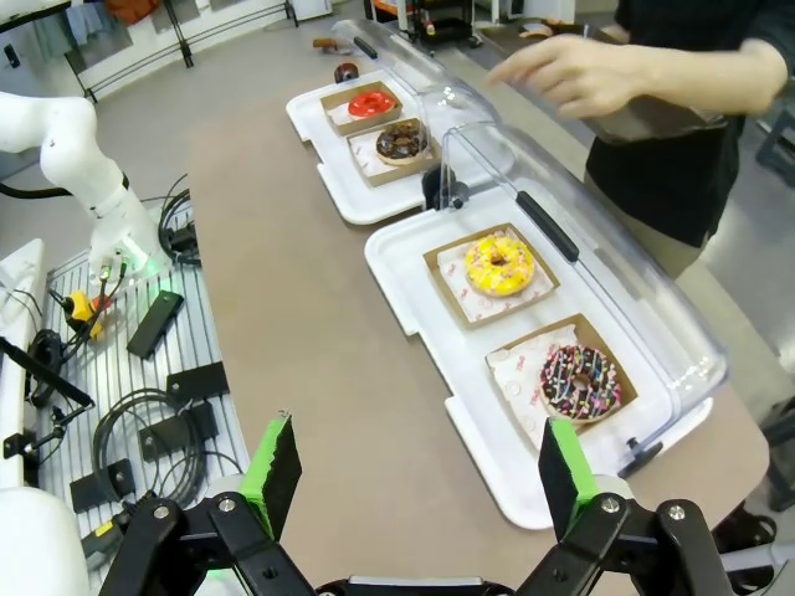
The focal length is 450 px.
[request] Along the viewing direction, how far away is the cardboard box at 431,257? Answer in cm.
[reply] 61.8 centimeters
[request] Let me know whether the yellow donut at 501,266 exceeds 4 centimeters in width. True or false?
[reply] True
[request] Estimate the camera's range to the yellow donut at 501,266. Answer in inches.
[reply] 23.1 inches
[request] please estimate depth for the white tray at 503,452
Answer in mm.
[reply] 477 millimeters
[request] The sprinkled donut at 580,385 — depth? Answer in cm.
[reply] 49.0 centimeters
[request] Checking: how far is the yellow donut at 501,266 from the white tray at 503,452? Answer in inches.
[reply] 9.6 inches
